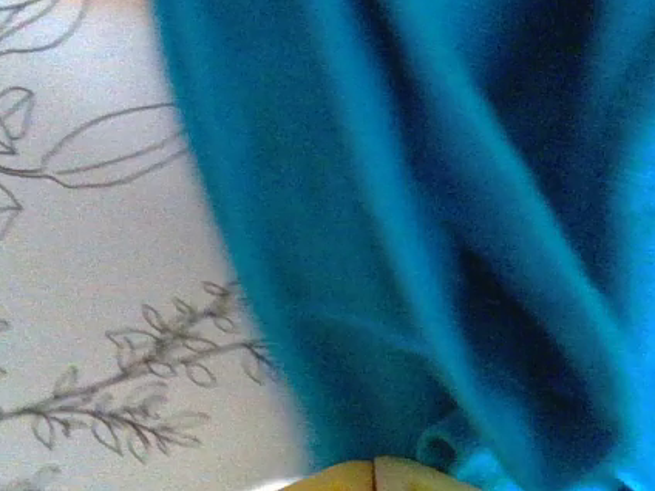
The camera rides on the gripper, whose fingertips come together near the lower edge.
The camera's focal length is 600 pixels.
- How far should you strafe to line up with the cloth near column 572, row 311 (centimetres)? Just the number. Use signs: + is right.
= +2.4
